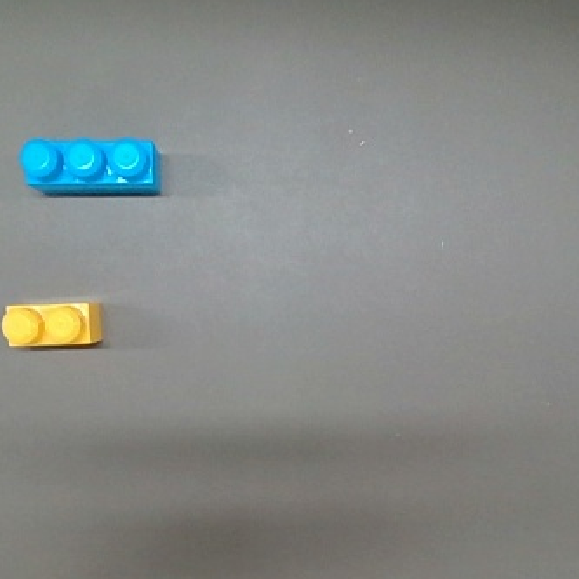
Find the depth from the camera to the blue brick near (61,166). around 0.488 m
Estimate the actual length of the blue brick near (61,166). around 0.096 m
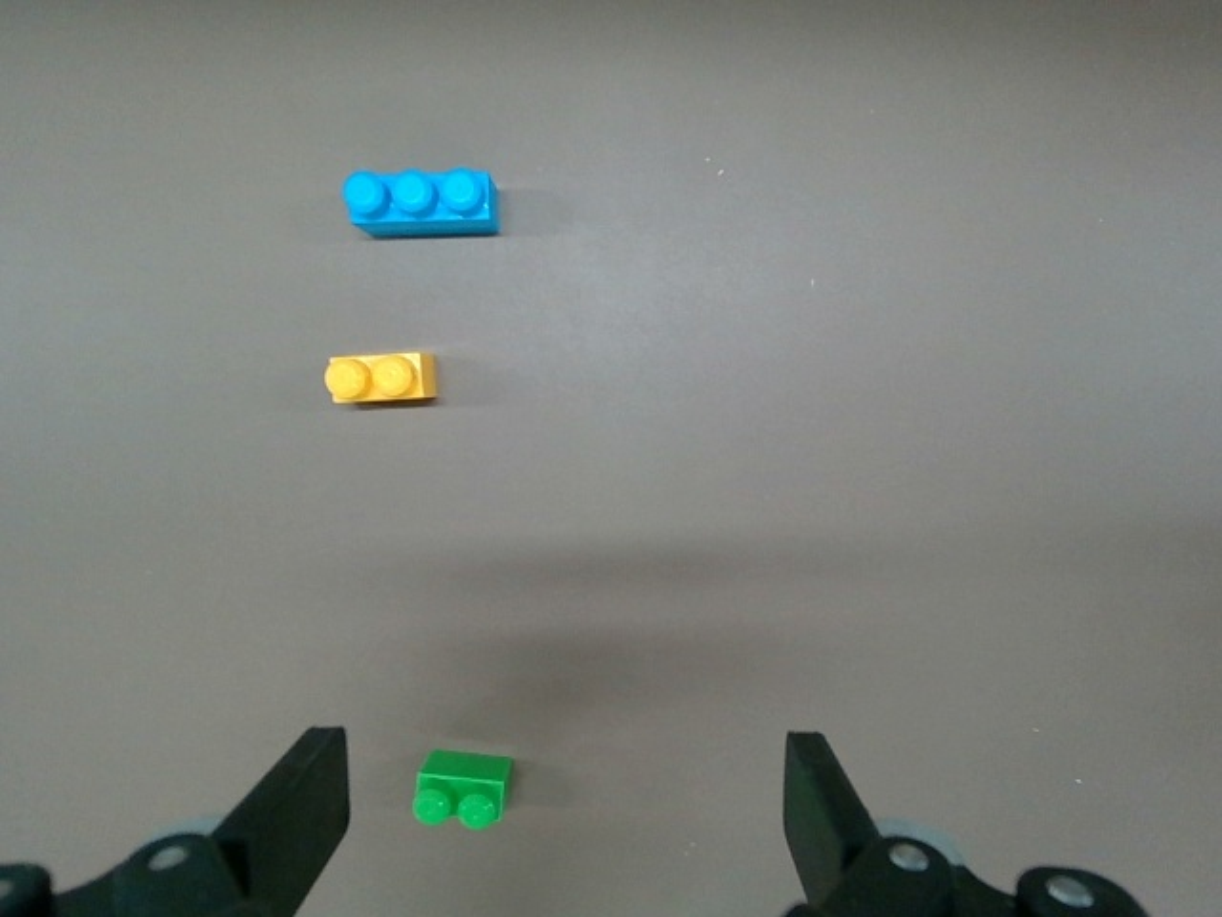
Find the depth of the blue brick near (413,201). around 0.478 m
